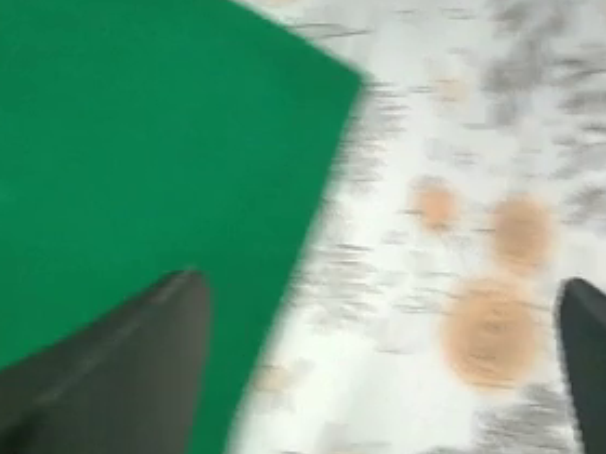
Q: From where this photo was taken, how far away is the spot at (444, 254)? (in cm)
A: 32.1 cm or so.
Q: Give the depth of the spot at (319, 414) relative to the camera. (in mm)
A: Close to 298 mm.
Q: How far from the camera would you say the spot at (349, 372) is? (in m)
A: It's 0.303 m away.
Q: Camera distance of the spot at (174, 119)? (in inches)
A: That's 11.1 in.
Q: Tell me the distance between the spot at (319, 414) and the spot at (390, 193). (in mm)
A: Roughly 85 mm.
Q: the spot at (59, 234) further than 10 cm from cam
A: Yes
